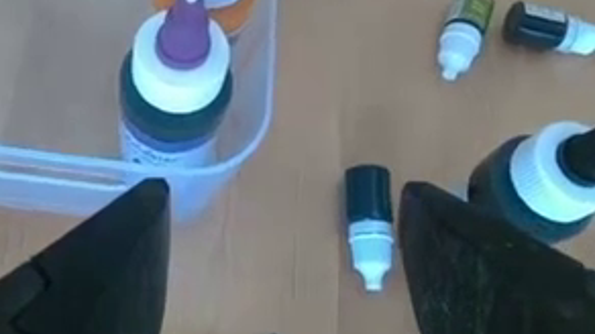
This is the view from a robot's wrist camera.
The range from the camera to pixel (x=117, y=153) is 10.5 in.
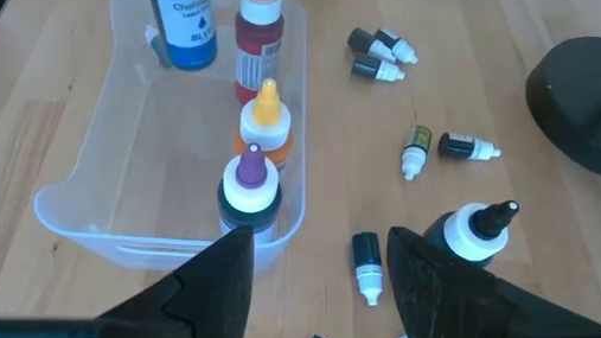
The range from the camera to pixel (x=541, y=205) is 12.6 in.
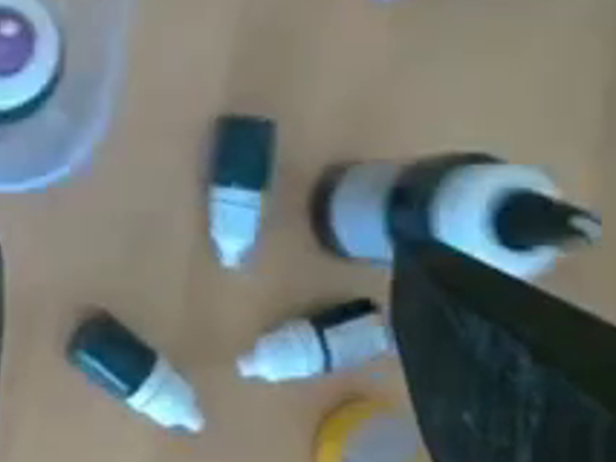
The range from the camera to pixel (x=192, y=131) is 12.2 in.
